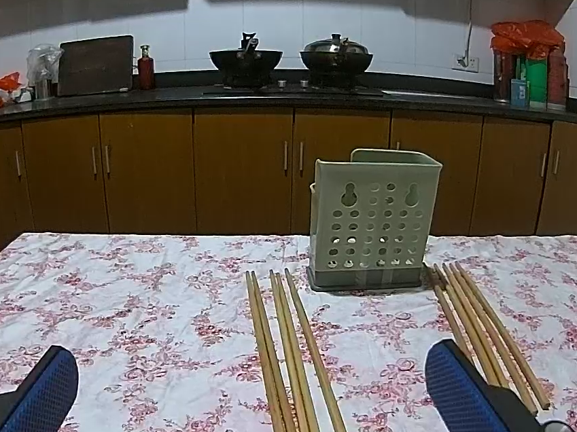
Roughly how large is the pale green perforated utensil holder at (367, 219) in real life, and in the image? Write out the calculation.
True size ≈ 15.9 cm
Opposite edges: (371, 290), (377, 149)
Size in the image = √((377 - 371)² + (290 - 149)²) = 141 px
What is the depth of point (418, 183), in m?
0.410
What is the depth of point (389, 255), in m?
0.442
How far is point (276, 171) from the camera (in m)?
1.610
